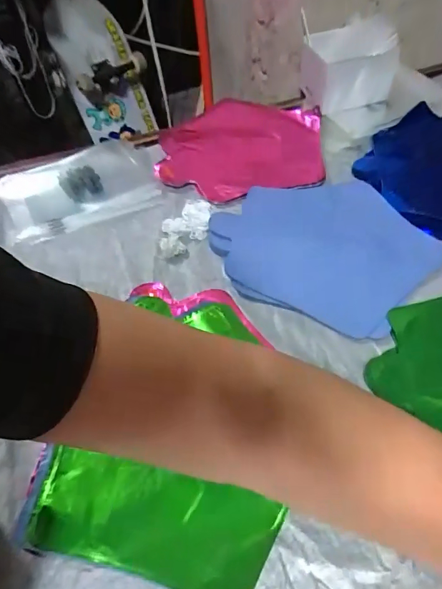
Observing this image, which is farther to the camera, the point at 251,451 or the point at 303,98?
the point at 303,98

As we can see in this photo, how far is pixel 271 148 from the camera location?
58.3 centimetres

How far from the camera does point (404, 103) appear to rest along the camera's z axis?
24.78 inches

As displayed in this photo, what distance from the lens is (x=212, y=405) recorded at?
21.6 centimetres

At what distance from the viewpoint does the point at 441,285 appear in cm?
43.2

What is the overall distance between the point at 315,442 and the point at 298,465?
0.051ft

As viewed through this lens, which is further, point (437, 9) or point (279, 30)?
point (437, 9)

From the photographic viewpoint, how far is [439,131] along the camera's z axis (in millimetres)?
576

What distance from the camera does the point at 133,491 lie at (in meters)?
0.335

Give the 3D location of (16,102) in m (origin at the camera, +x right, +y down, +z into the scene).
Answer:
(-0.415, -0.394, 0.847)

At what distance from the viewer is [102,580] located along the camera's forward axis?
0.300 m

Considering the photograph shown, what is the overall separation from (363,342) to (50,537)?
0.976 feet

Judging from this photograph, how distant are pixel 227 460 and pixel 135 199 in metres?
0.378

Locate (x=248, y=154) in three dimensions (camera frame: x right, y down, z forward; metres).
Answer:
(0.040, -0.196, 0.568)

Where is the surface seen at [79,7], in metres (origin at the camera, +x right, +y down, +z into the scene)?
(-0.315, -0.645, 0.906)

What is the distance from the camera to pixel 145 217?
1.670 feet

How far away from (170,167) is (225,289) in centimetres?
21.4

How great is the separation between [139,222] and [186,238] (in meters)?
0.066

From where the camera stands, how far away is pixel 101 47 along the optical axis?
0.950 m

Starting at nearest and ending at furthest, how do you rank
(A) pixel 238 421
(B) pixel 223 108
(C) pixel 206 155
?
(A) pixel 238 421 → (C) pixel 206 155 → (B) pixel 223 108

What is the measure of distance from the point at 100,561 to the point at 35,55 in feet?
2.912

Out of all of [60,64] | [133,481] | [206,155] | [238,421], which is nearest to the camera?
[238,421]

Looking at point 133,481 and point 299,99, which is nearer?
point 133,481
